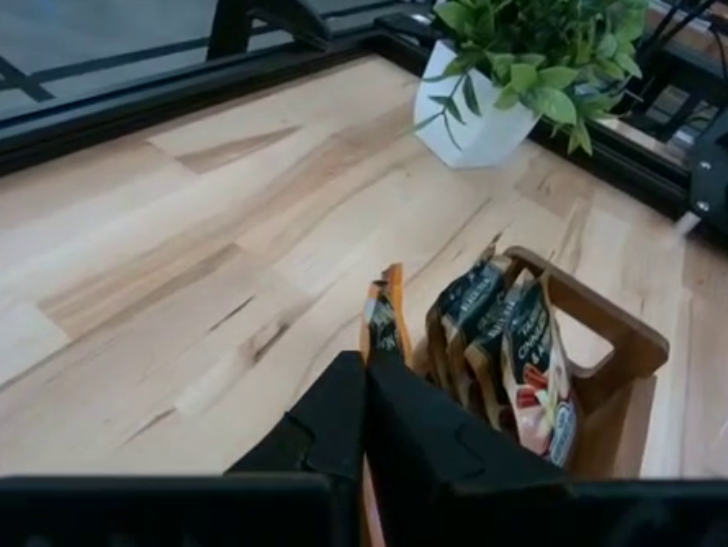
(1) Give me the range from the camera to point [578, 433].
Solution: 8 in
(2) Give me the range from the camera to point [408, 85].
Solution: 19 in
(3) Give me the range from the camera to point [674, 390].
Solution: 11 in
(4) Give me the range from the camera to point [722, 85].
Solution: 56 in
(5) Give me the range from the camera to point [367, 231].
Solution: 12 in
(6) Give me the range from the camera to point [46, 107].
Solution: 10 in
